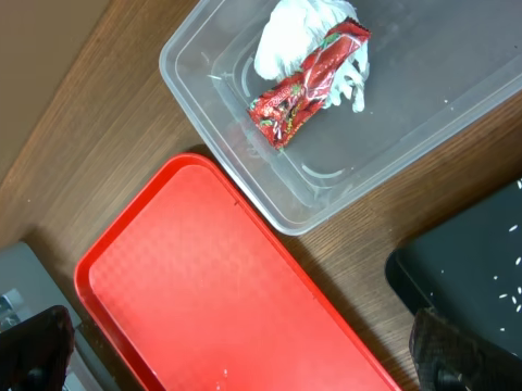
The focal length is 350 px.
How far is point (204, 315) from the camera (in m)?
0.436
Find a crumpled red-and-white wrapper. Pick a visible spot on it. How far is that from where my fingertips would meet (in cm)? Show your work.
Where the fingertips would meet: at (240, 323), depth ~ 9.5 cm
Crumpled red-and-white wrapper: at (305, 75), depth ~ 29.3 cm
Ahead = object depth - fingertip depth = 29.3 - 9.5 = 19.8 cm
Right of the fingertips ~ 5.3 cm
Down from the fingertips ~ -13.4 cm
Distance = sqrt(ahead**2 + right**2 + down**2) = sqrt(19.8**2 + 5.3**2 + (-13.4)**2) = 24.5 cm
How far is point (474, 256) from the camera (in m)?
0.308
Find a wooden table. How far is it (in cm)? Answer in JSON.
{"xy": [60, 141], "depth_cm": 48.7}
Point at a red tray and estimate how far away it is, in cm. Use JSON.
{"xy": [212, 293], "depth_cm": 42.5}
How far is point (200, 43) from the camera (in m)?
0.296
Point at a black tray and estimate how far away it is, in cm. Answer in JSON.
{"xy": [506, 250], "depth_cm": 29.8}
